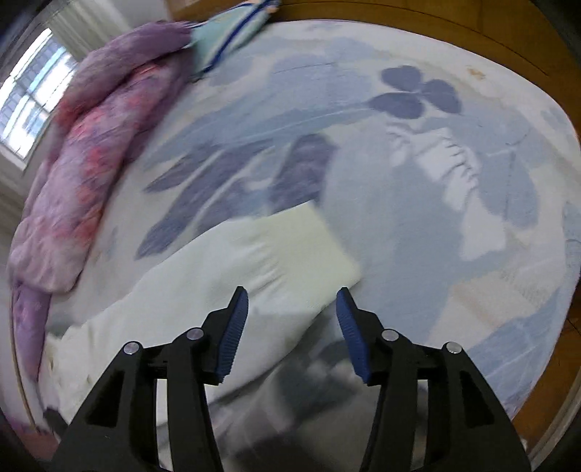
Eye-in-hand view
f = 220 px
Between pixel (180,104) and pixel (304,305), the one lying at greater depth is pixel (180,104).
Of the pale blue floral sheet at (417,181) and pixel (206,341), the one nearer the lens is pixel (206,341).
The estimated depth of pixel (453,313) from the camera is 163 mm.
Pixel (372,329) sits 84 mm from the camera.
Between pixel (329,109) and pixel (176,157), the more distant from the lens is pixel (176,157).
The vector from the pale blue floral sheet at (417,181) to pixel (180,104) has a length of 554 mm.
